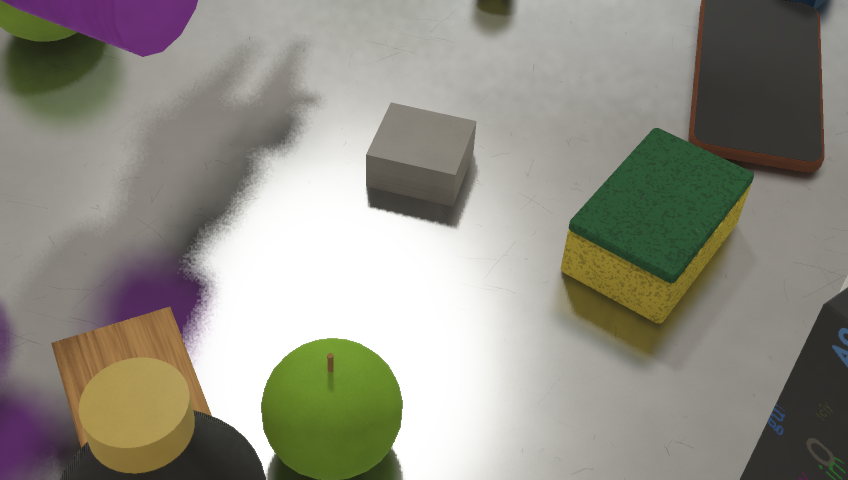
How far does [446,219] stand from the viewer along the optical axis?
0.601m

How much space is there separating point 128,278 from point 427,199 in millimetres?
163

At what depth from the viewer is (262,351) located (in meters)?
0.537

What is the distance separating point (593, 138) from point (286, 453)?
28.4 centimetres

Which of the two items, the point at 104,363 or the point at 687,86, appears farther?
the point at 687,86

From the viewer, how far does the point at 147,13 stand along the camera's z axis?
19.87 inches

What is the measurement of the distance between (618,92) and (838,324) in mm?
360

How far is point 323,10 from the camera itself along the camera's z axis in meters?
0.723

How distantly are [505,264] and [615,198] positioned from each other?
66 millimetres

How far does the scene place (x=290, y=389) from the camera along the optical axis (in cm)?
46.0

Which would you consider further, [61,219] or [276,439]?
[61,219]

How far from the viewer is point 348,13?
0.722 metres

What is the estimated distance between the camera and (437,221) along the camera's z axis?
1.968ft

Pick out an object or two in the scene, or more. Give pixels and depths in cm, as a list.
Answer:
- block [420,154]: 60.0 cm
- sponge [655,223]: 55.2 cm

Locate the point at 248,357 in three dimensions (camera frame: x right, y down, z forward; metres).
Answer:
(-0.084, 0.056, 0.535)

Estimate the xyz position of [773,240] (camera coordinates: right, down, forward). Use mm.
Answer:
(188, 0, 600)

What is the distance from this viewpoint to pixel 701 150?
59.0 centimetres

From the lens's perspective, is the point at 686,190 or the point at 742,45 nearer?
the point at 686,190
